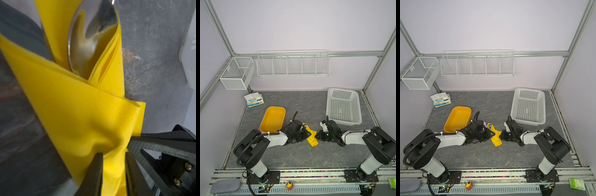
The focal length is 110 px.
How far is the surface at x=77, y=154 from where the picture was taken? Roughly is fine.
8cm.
How far is the utensils at x=88, y=42 from where the picture was taken? Roughly is fine.
7cm.
How far is the surface at x=192, y=170 from where the picture was taken? Roughly is fine.
10cm.
